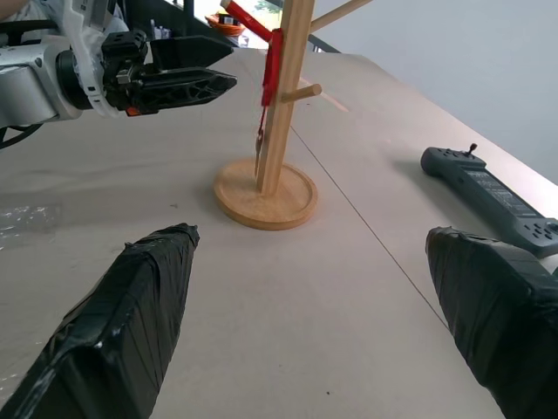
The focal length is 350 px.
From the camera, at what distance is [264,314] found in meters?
0.285

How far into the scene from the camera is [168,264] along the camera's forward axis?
7.9cm

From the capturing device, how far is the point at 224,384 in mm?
236

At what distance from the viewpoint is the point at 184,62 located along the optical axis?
0.330 m

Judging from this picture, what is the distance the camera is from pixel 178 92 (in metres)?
0.288

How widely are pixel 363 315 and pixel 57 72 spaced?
32.9 centimetres

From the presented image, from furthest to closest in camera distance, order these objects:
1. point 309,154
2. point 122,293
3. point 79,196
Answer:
point 309,154 > point 79,196 > point 122,293

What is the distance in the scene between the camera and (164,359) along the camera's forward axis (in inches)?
3.03

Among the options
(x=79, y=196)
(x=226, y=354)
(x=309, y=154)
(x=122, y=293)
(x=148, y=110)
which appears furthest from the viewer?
(x=309, y=154)

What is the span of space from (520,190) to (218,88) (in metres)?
0.466

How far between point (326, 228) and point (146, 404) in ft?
1.078

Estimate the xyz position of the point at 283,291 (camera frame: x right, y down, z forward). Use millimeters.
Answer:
(9, 74, 308)

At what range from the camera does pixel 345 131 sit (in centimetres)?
58.0

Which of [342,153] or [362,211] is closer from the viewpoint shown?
[362,211]

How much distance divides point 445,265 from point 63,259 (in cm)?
31.5

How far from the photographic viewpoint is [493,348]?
70 mm

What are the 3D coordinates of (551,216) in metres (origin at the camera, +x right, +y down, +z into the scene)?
(0.374, 0.010, 0.457)

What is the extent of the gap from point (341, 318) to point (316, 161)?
0.827 ft

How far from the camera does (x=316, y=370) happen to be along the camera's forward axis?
0.254 metres

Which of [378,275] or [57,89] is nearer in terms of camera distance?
[57,89]

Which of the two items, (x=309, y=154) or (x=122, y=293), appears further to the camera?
(x=309, y=154)

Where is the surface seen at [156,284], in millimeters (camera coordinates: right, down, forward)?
(-25, 16, 72)

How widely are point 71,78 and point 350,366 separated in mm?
322
